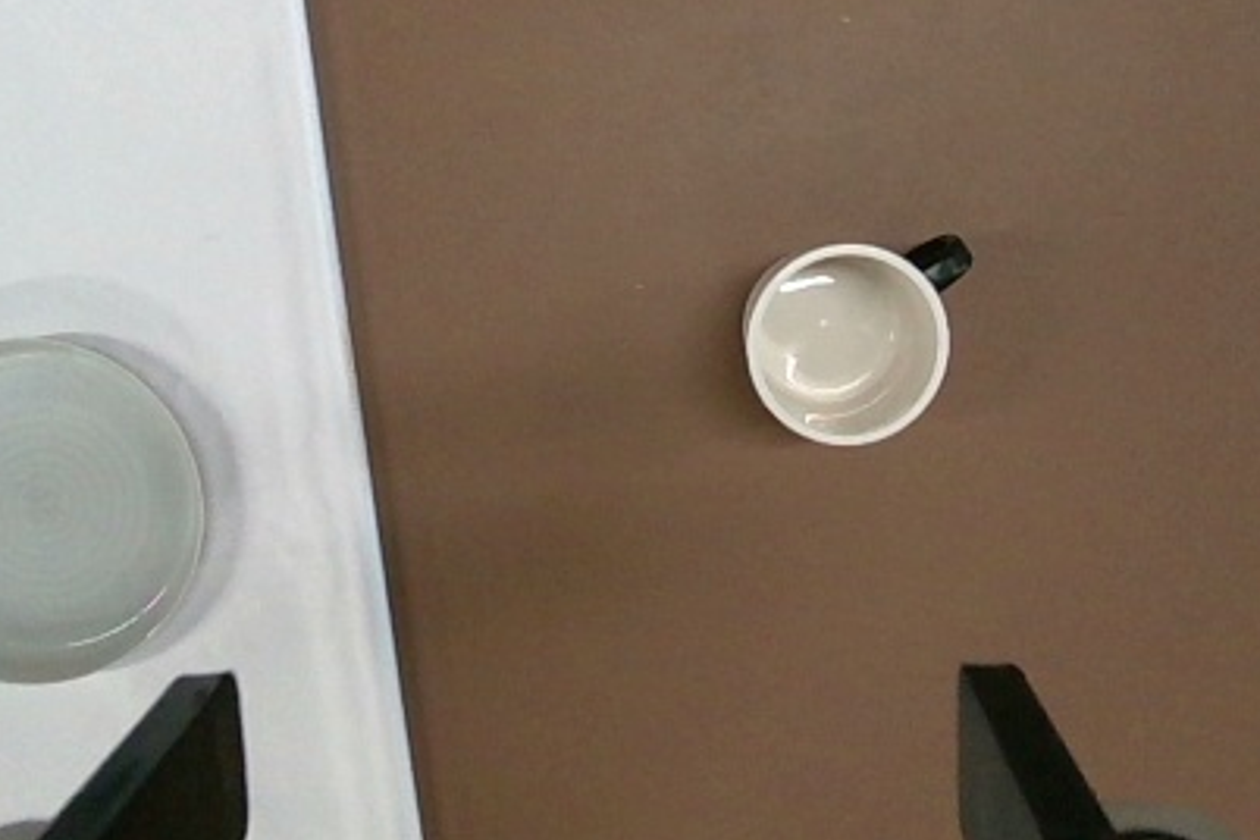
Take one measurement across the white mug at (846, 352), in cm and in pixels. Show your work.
True size ≈ 10.2 cm
Edge pixels: (846, 246), (846, 446)
Size in pixels = 446 − 246 = 200 px
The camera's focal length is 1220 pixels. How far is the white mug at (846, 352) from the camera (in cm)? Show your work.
Depth = focal length × true size / size in pixels = 1220 × 10.2 / 200 = 62.2 cm
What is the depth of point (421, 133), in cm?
64.3
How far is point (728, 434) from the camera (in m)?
0.654
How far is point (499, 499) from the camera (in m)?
0.654
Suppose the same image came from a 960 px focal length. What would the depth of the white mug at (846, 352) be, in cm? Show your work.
Depth = focal length × true size / size in pixels = 960 × 10.2 / 200 = 49.0 cm
